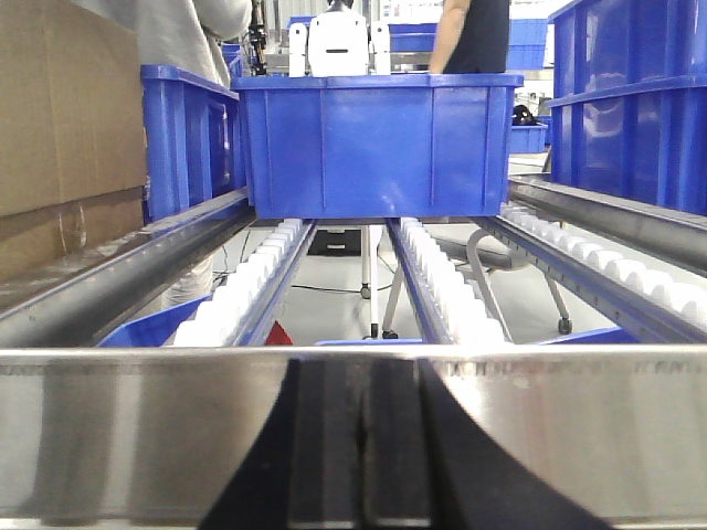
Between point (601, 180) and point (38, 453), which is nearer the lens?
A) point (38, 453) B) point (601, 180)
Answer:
A
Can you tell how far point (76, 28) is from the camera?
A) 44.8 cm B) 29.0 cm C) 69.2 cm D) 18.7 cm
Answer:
A
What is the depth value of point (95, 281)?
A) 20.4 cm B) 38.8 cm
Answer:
B
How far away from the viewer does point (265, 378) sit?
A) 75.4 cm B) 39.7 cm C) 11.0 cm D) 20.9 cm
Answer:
D
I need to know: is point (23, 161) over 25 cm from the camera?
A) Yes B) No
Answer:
A
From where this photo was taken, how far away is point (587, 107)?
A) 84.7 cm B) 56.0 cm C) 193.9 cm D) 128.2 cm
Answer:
A
